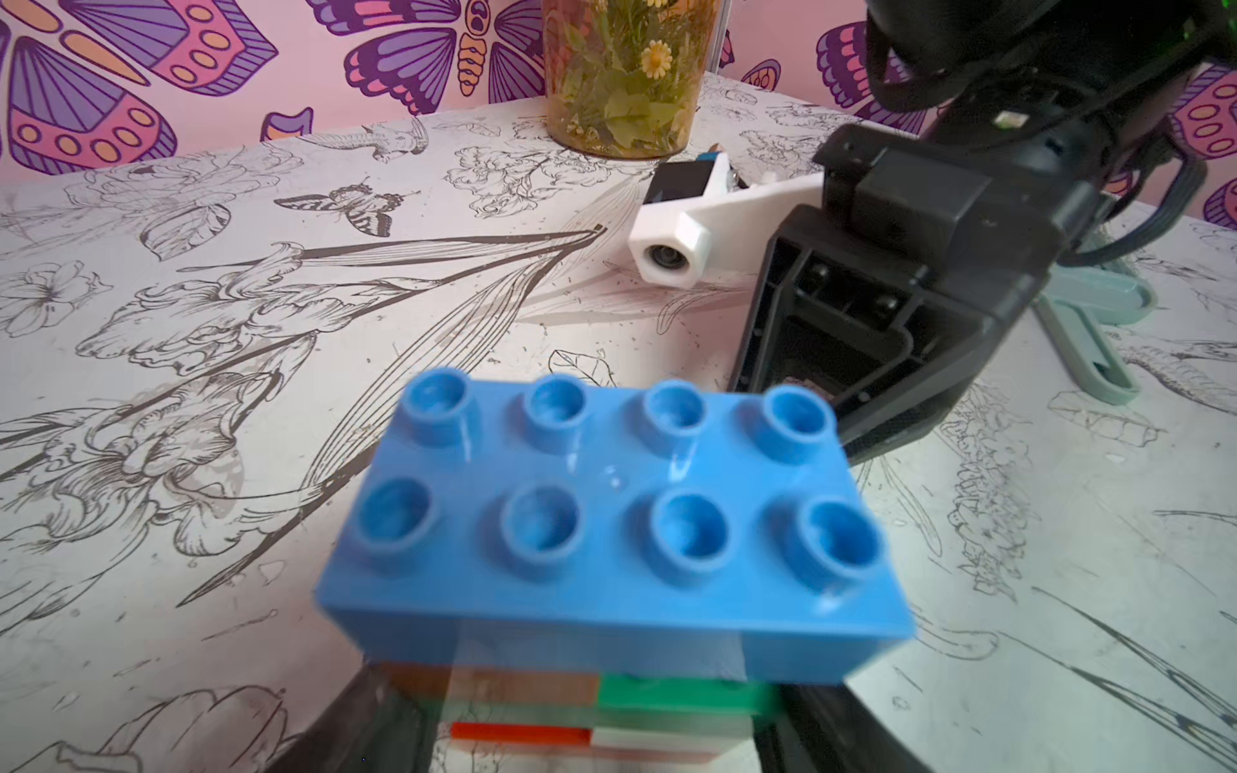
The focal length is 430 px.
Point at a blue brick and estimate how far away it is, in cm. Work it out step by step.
Location: (732, 586)
Edge pixels: (349, 514), (883, 539)
Size in the image = √((883 − 349)² + (539 − 514)²) = 535 px
True size ≈ 5.9 cm
Depth = focal length × true size ÷ size in the image = 430 × 5.9 ÷ 535 = 4.7 cm
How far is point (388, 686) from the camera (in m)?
0.068
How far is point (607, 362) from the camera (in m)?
0.216
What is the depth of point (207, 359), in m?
0.201
